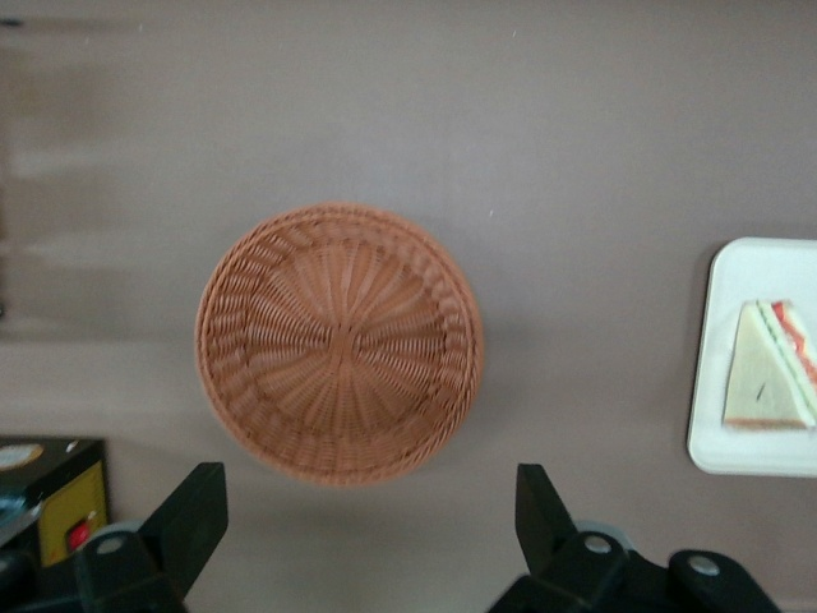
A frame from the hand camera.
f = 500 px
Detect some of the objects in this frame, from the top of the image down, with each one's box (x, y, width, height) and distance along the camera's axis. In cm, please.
1. round wicker basket: [195, 202, 289, 283]; 54.2 cm
2. white rectangular plate: [688, 238, 129, 238]; 53.5 cm
3. sandwich: [724, 300, 93, 130]; 55.3 cm
4. black yellow box: [0, 437, 110, 129]; 49.4 cm

